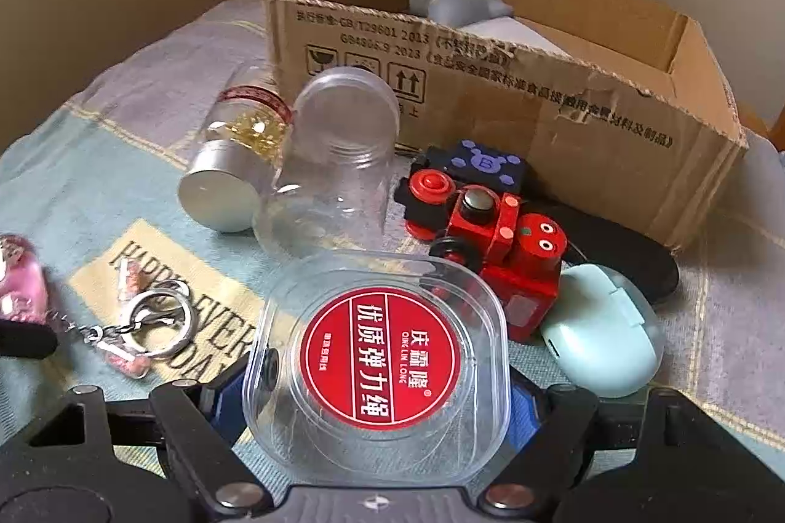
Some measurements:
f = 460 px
Estimate how far from the lens the cardboard box is.
Options: 26.9 cm | 17.4 cm
Answer:
17.4 cm
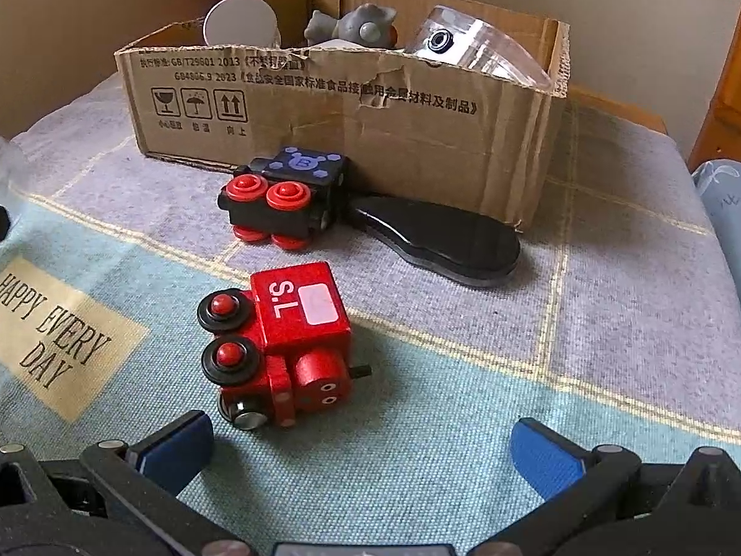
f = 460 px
Estimate how far from the lens the cardboard box is.
Options: 19.3 cm | 33.8 cm
Answer:
19.3 cm
